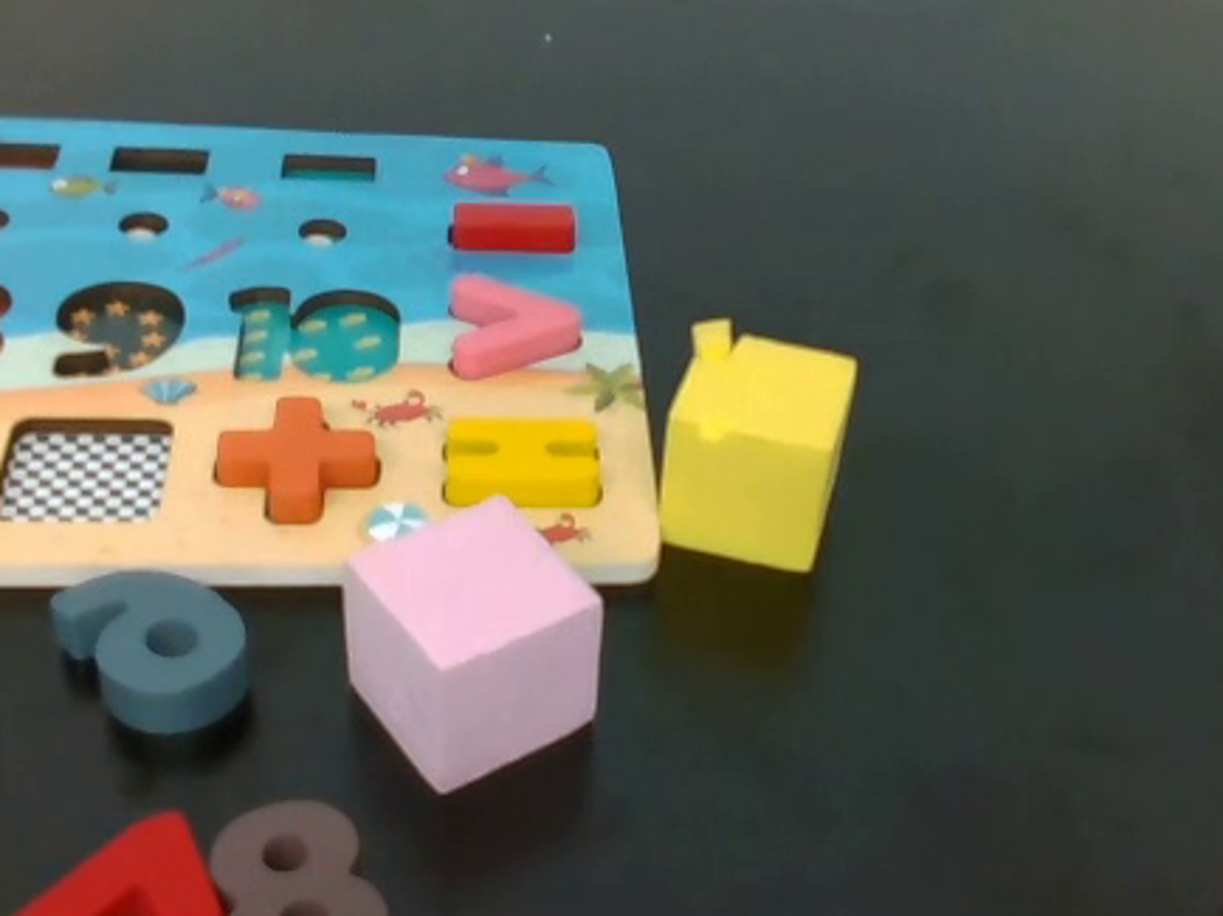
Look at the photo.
### With the wrist camera held in place, toward which side should the cut-out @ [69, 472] be moved to centre it horizontally in the image?
Right

### With the gripper camera view in mind, would the yellow cube @ [759, 415] be wider than 1cm? Reply YES or NO.
YES

### Relative to the board @ [32, 319], tell me if the pale pink cube @ [472, 621] is right or left in the image.
Right

